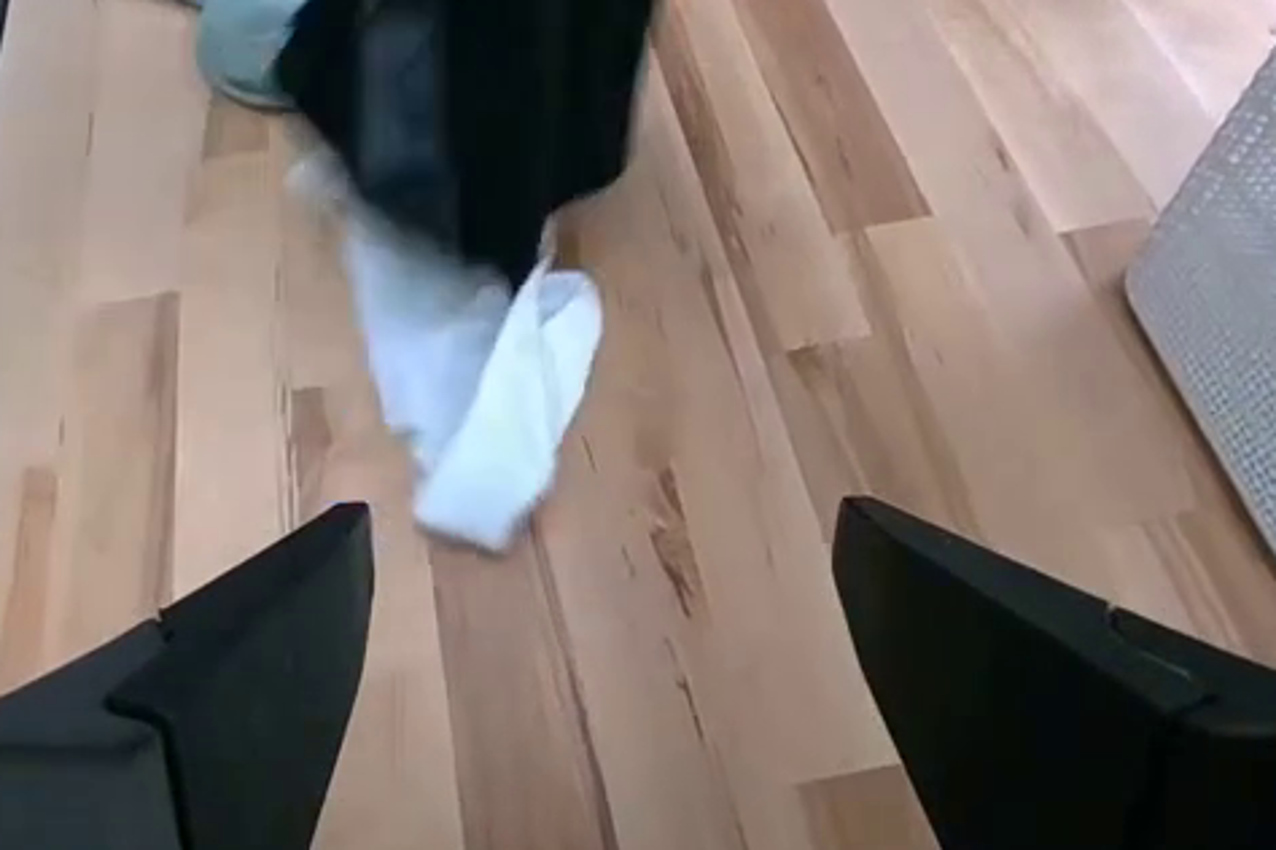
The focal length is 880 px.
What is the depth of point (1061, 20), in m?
0.410
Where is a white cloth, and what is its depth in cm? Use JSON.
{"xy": [480, 353], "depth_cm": 32.2}
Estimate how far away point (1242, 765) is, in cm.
5.3
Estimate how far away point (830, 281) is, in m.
0.347
